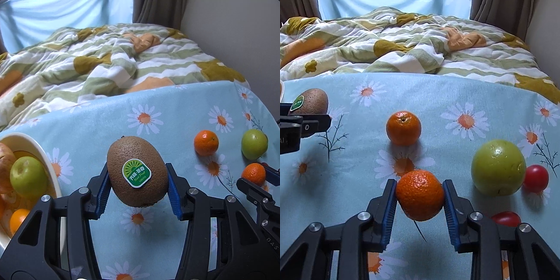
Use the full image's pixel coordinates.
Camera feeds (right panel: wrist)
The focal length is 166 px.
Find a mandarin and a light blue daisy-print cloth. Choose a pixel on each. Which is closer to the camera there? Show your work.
Mandarin: at (420, 195), depth ~ 9.8 cm
Light blue daisy-print cloth: at (445, 93), depth ~ 22.6 cm
Compare the depths: 9.8 < 22.6
Closer to the camera: mandarin
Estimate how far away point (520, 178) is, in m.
0.118
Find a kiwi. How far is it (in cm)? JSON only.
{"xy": [314, 104], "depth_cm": 14.1}
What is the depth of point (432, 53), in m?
0.526
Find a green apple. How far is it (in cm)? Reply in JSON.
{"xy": [498, 168], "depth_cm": 12.2}
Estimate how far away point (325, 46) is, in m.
0.652
